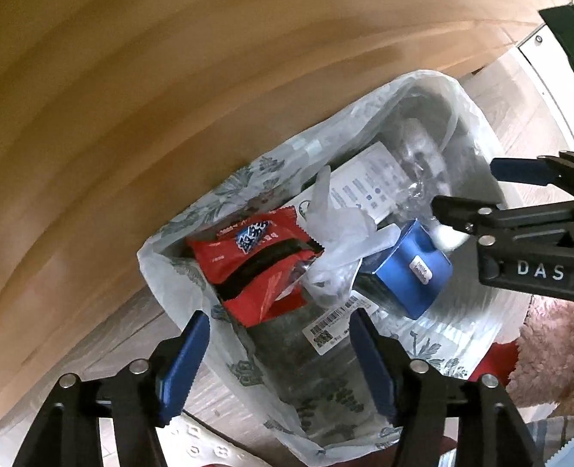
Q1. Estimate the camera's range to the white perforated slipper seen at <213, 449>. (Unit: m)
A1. 0.291

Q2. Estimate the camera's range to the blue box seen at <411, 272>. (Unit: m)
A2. 0.188

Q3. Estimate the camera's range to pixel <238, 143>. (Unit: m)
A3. 0.110

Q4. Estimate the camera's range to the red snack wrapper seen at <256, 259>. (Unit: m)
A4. 0.165

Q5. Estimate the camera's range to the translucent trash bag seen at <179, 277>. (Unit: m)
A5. 0.123

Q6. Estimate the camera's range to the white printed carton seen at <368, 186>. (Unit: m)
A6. 0.255

